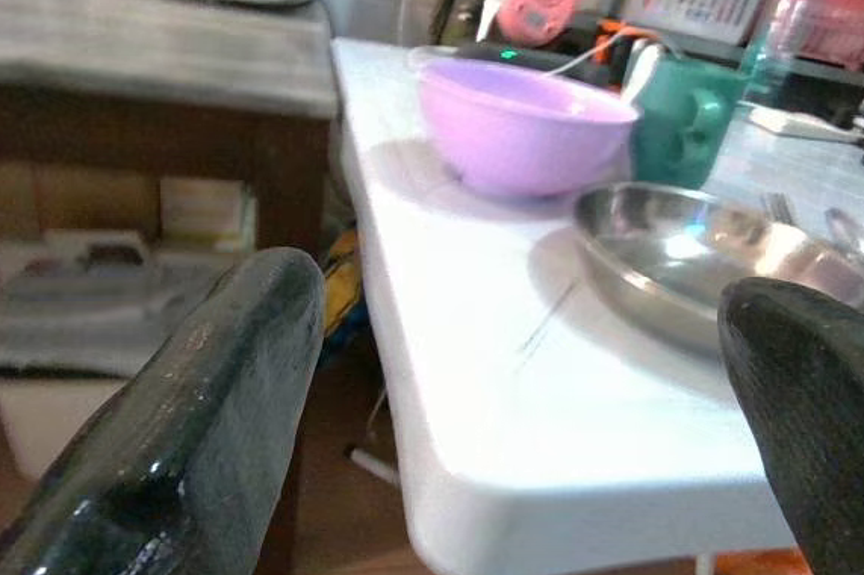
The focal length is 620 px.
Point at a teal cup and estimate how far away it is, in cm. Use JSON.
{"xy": [689, 100], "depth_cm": 39.8}
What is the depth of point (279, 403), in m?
0.081
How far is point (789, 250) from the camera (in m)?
0.338
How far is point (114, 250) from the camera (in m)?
0.957
